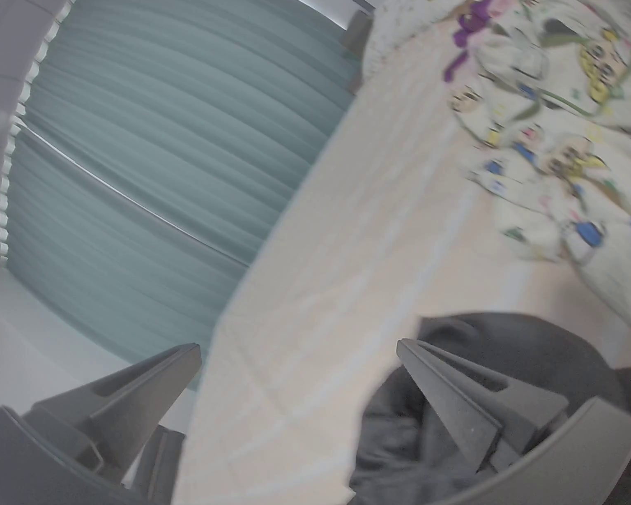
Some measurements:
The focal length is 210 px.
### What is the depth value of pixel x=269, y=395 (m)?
Approximately 0.303 metres.

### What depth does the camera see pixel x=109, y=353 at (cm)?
Looks like 139.9 centimetres.

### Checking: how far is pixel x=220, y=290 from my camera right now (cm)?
Roughly 145.2 centimetres from the viewpoint.

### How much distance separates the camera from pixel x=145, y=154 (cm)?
Its depth is about 99.2 centimetres.

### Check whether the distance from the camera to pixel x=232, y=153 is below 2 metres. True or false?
true

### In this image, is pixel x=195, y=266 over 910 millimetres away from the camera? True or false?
true

